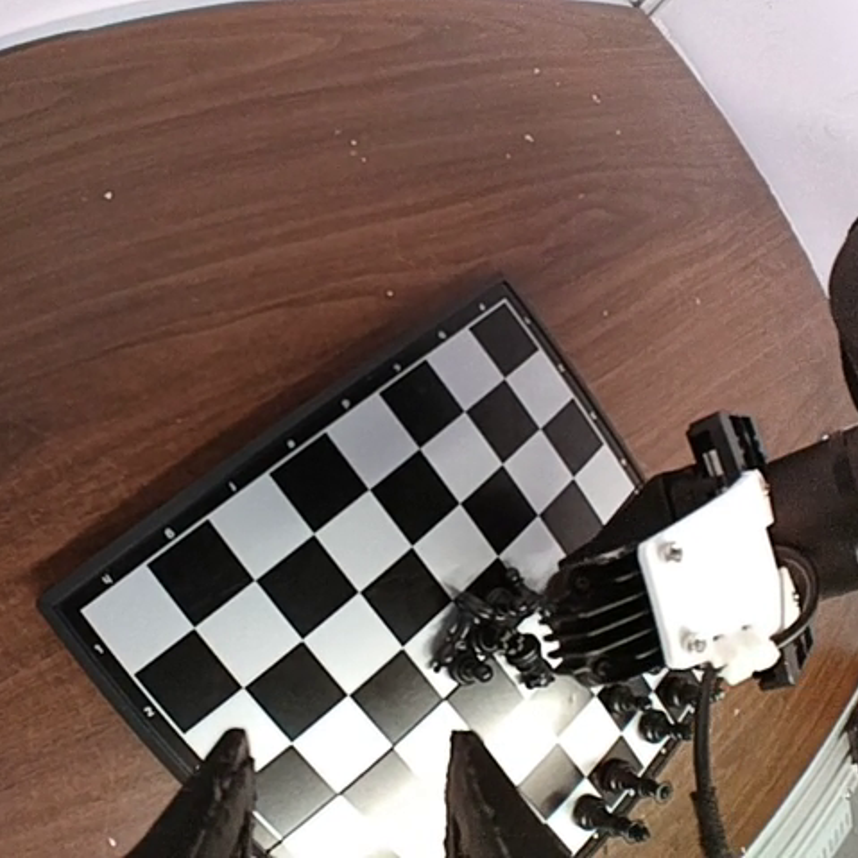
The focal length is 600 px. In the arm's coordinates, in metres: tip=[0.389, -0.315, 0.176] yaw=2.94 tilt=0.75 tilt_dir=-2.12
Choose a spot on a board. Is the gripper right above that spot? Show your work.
Board: at (276, 606)
Going straight down, the gripper lands at: (242, 670)
Offset right in the picture ~ 0.014 m
Offset up in the picture ~ 0.026 m
Picture right, in the arm's axes = (cos(yaw), sin(yaw)) = (cos(2.94), sin(2.94)) = (-0.980, 0.200)
Picture up, in the arm's axes = (-sin(yaw), cos(yaw)) = (-0.200, -0.980)
Move = offset right * picture right + offset up * picture up = 0.014 * (-0.980, 0.200) + 0.026 * (-0.200, -0.980) = (-0.019, -0.023) m
New position = tip + move = (0.389, -0.315) + (-0.019, -0.023) = (0.370, -0.338) m
Length of the move = sqrt((-0.019)**2 + (-0.023)**2) = 0.030 m
Lined up (within 0.02 m)? 0.030 >= 0.02, so no
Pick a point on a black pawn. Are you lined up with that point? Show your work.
Black pawn: at (593, 817)
Going straight down, the gripper lands at: (242, 670)
Offset right in the picture ~ 0.174 m
Offset up in the picture ~ -0.089 m
Picture right, in the arm's axes = (cos(yaw), sin(yaw)) = (cos(2.94), sin(2.94)) = (-0.980, 0.200)
Picture up, in the arm's axes = (-sin(yaw), cos(yaw)) = (-0.200, -0.980)
Move = offset right * picture right + offset up * picture up = 0.174 * (-0.980, 0.200) + (-0.089) * (-0.200, -0.980) = (-0.153, 0.122) m
New position = tip + move = (0.389, -0.315) + (-0.153, 0.122) = (0.236, -0.193) m
Length of the move = sqrt((-0.153)**2 + 0.122**2) = 0.196 m
Lined up (within 0.02 m)? 0.196 >= 0.02, so no
